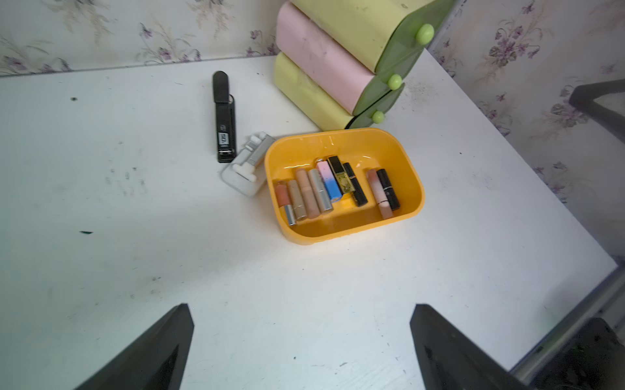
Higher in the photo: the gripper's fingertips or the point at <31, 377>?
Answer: the gripper's fingertips
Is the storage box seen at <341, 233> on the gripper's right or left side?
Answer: right
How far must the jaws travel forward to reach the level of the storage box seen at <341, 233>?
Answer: ~0.175 m
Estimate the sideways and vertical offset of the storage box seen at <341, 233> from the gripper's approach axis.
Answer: 0.044 m right; 0.089 m down
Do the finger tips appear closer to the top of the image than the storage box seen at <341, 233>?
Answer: no
